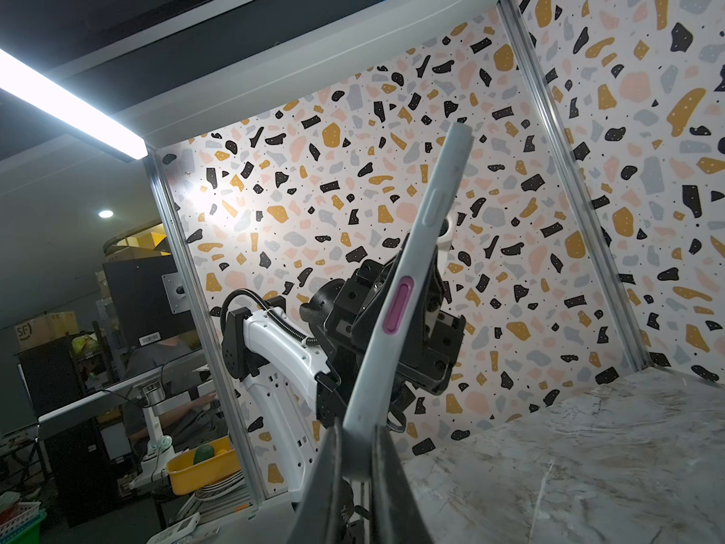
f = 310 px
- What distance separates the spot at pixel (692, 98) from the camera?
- about 52.2 cm
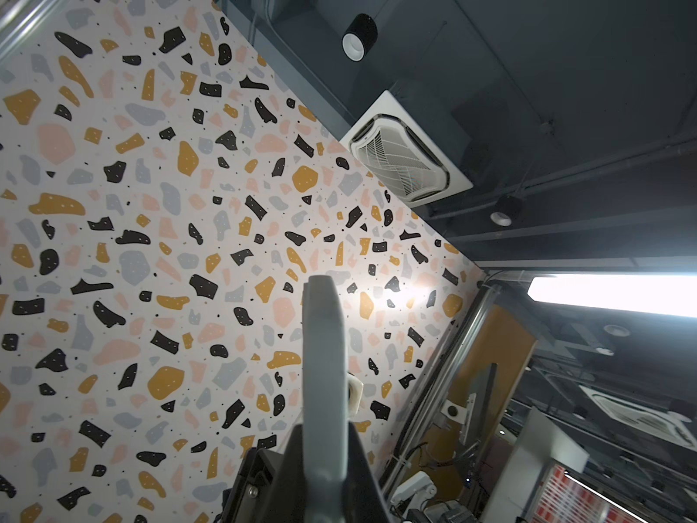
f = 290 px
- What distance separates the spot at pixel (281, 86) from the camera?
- about 66.4 cm
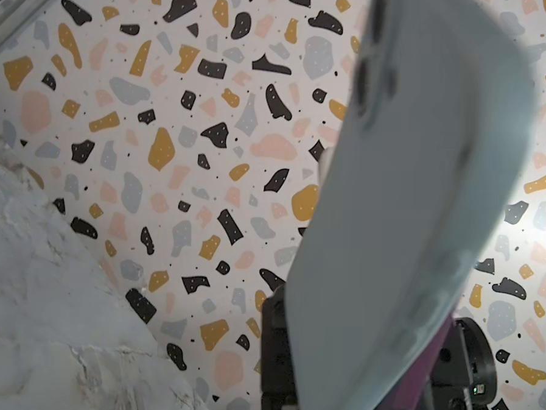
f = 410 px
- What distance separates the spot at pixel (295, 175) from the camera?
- about 66.6 cm
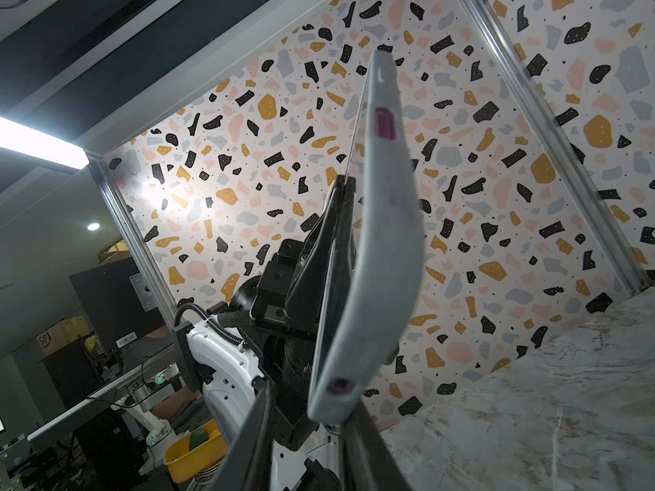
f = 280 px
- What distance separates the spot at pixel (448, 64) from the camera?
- about 72.0 cm
